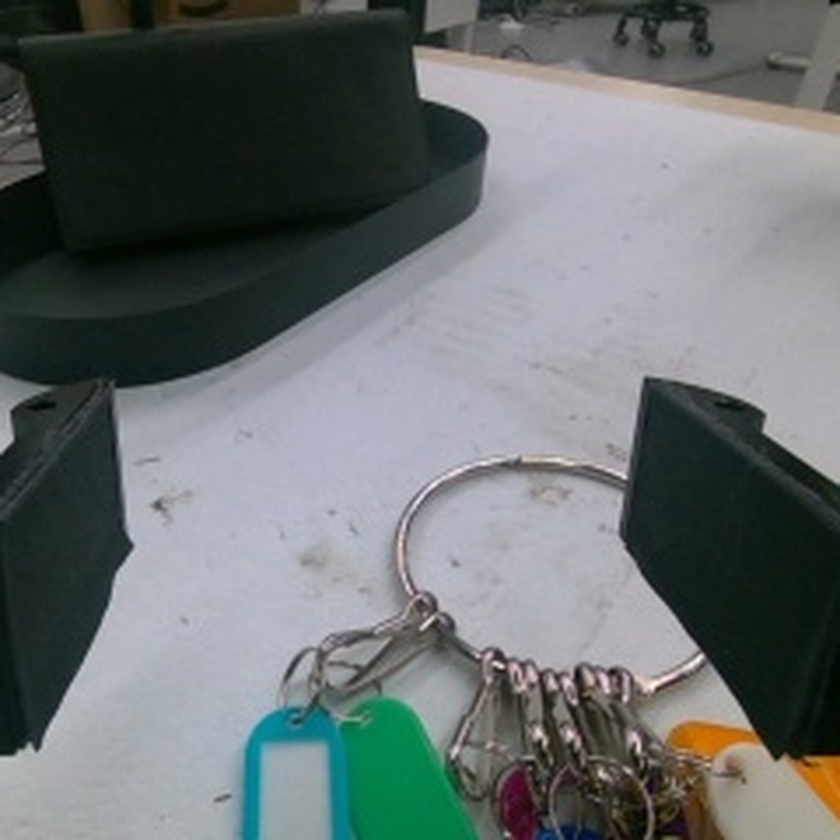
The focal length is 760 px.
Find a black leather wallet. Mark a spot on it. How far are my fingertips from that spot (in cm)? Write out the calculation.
Where the fingertips would meet: pixel (373, 470), depth ≈ 11.4 cm
Black leather wallet: pixel (222, 127), depth ≈ 35.5 cm
Forward = object depth − fingertip depth = 35.5 − 11.4 = 24.1 cm
Right of the fingertips ≈ -5.0 cm
Down from the fingertips ≈ -14.4 cm
Distance = √(forward² + right² + down²) = √(24.1² + (-5.0)² + (-14.4)²) = 28.5 cm
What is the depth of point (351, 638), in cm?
17.8
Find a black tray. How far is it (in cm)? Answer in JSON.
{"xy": [134, 316], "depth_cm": 26.2}
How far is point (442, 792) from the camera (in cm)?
15.0
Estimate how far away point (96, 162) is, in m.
0.343
